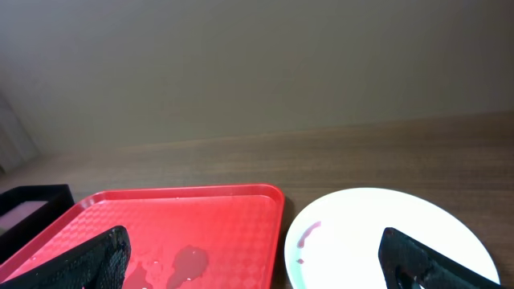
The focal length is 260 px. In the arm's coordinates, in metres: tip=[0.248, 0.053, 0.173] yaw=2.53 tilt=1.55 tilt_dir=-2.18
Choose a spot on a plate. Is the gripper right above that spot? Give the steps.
Plate: pixel (336, 229)
Spot straight below the gripper: below the picture
Gap right in the picture: about 0.064 m
Gap up in the picture: about 0.171 m
Picture right, in the arm's axes = (cos(yaw), sin(yaw)) = (cos(2.53), sin(2.53)) = (-0.819, 0.574)
Picture up, in the arm's axes = (-sin(yaw), cos(yaw)) = (-0.574, -0.819)
Move = gap right * picture right + gap up * picture up = 0.064 * (-0.819, 0.574) + 0.171 * (-0.574, -0.819) = (-0.151, -0.103) m
Target = tip + move = (0.248, 0.053) + (-0.151, -0.103) = (0.097, -0.050) m
Distance to move = sqrt((-0.151)^2 + (-0.103)^2) = 0.183 m
Lined up (within 0.02 m)? 0.183 >= 0.02, so no
